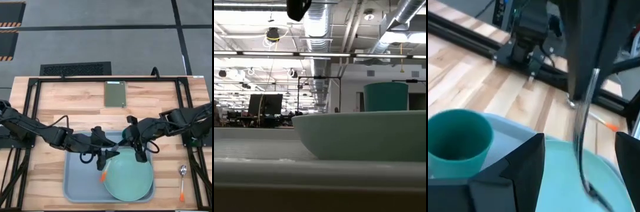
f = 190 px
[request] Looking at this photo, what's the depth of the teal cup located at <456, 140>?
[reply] ~278 millimetres
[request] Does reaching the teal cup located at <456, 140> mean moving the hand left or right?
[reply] left
